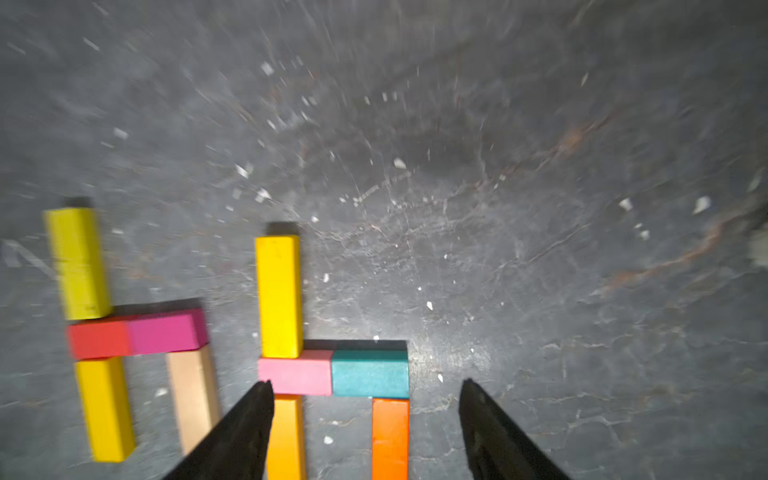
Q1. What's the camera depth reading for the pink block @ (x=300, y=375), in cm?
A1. About 20.6 centimeters

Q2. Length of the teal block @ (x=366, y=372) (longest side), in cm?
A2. About 5.7 centimeters

